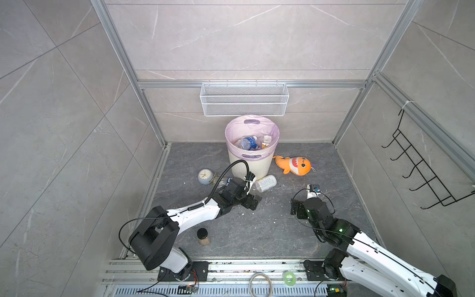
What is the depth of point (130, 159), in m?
0.920
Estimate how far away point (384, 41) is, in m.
0.802
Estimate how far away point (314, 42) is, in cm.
79.6
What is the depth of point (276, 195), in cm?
98.3
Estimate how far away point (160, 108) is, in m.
1.066
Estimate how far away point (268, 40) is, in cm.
78.5
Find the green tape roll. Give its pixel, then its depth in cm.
(292, 283), 72.6 cm
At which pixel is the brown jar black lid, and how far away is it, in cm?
(203, 239), 75.1 cm
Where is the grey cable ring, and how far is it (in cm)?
(250, 284), 71.1 cm
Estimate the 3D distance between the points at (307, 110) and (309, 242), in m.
0.722
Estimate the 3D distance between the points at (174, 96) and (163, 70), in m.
0.141
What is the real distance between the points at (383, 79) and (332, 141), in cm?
49.3
